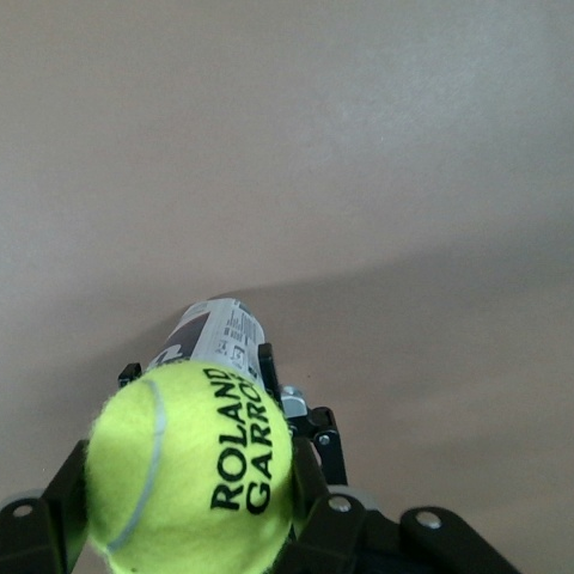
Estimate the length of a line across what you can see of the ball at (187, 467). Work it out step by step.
Real span ≈ 5.8 cm
Endpoints: (86, 467), (291, 467)
Apparent span = 291 - 86 = 205 px
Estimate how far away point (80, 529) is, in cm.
13.0
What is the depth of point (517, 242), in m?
0.382
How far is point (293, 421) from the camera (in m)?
0.238
